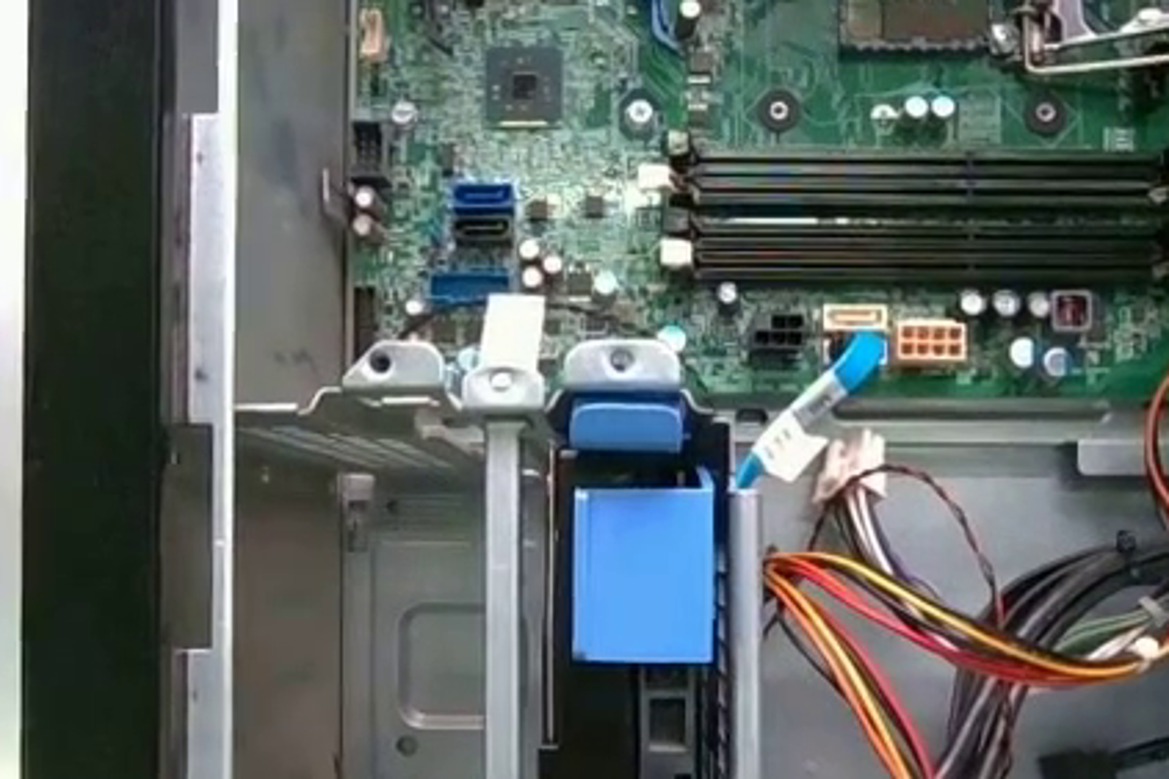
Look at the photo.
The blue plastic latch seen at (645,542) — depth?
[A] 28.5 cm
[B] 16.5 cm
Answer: [B] 16.5 cm
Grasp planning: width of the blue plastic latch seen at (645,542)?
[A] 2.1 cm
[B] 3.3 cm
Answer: [A] 2.1 cm
